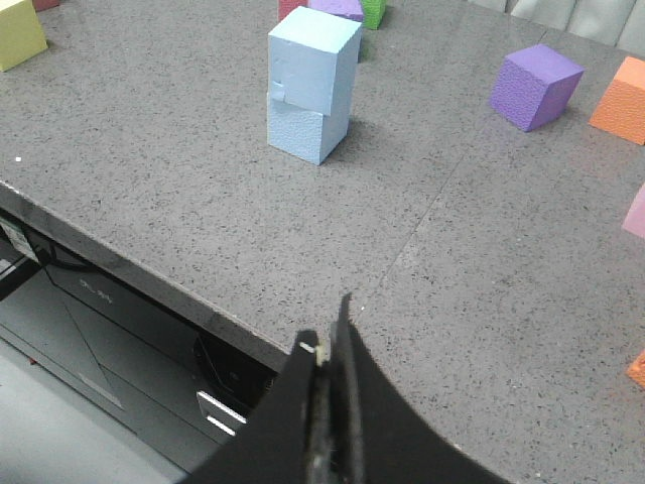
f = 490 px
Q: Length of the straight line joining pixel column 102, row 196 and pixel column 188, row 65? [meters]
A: 0.223
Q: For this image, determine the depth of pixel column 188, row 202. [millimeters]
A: 437
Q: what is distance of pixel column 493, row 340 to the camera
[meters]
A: 0.367
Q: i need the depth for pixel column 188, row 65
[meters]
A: 0.582
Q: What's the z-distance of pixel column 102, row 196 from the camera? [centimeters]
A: 43.4
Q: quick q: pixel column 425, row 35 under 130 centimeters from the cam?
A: Yes
